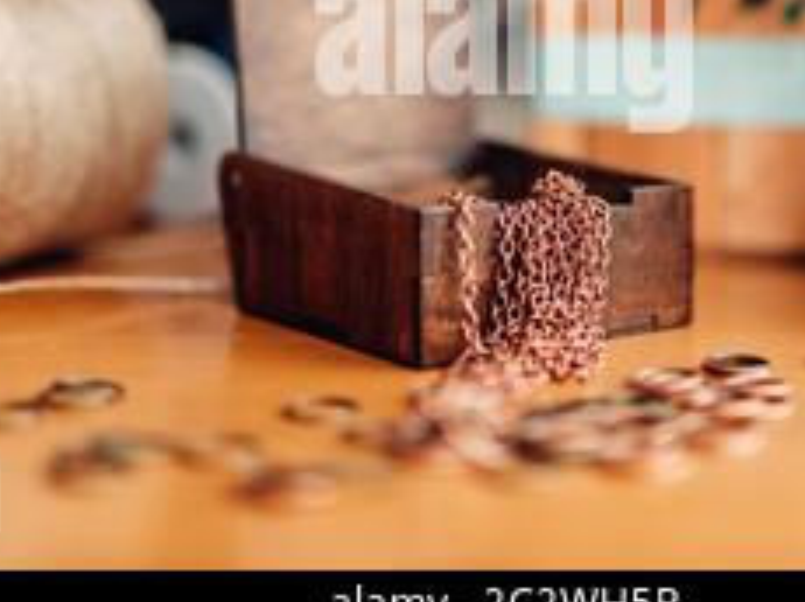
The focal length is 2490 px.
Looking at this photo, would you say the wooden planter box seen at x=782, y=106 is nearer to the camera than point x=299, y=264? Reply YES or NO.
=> NO
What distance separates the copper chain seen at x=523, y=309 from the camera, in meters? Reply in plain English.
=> Relative to the camera, the copper chain seen at x=523, y=309 sits at a depth of 0.639 m.
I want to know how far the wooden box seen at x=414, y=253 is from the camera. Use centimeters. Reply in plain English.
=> Measured from the camera, the wooden box seen at x=414, y=253 is 63.0 cm away.
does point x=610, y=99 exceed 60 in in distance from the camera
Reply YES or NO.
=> NO
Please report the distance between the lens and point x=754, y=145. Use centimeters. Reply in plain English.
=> The camera sees point x=754, y=145 at a depth of 78.5 cm.
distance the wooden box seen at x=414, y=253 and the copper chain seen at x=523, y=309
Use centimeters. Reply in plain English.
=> distance from the wooden box seen at x=414, y=253 to the copper chain seen at x=523, y=309 is roughly 3.3 cm
